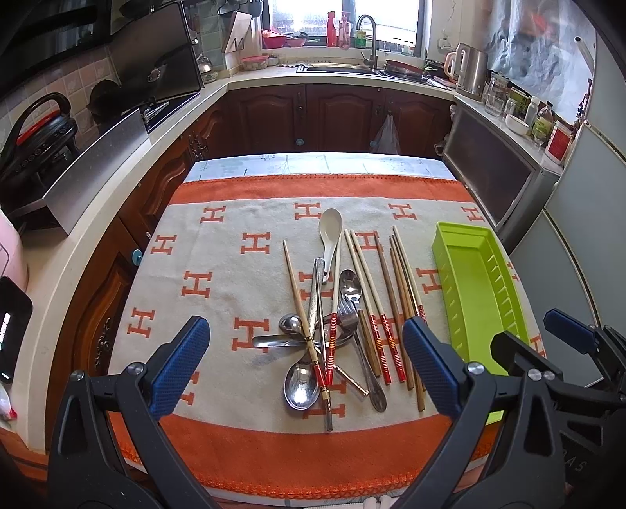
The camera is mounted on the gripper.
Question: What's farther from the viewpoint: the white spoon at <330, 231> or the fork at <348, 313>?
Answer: white spoon

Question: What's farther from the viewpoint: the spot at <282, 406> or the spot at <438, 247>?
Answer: spot at <438, 247>

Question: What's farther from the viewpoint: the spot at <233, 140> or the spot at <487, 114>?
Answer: spot at <233, 140>

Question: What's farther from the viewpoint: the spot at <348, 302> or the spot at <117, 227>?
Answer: spot at <117, 227>

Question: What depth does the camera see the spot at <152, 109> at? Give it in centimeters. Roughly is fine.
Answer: 63

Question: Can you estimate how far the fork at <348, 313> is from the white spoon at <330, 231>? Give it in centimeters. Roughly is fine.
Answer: 14

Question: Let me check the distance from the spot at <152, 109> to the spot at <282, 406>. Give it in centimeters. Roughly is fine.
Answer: 94

